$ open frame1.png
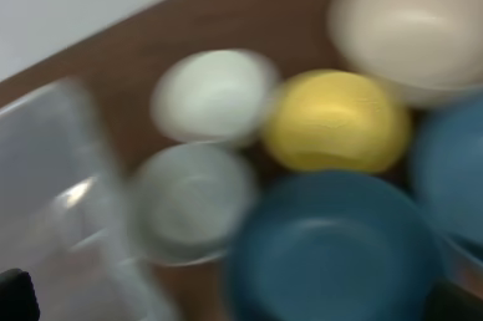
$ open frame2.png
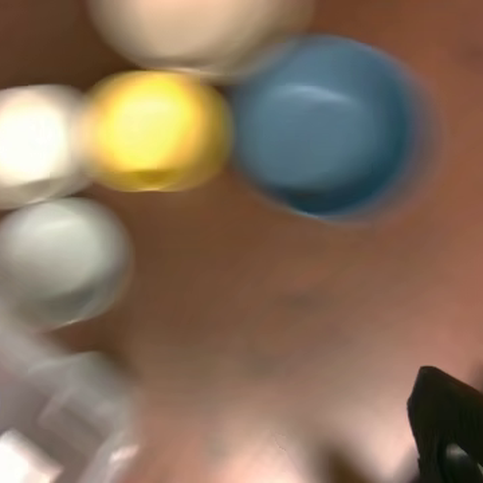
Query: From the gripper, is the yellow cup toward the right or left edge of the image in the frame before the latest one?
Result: Right
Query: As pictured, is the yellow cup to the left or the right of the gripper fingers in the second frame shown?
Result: Left
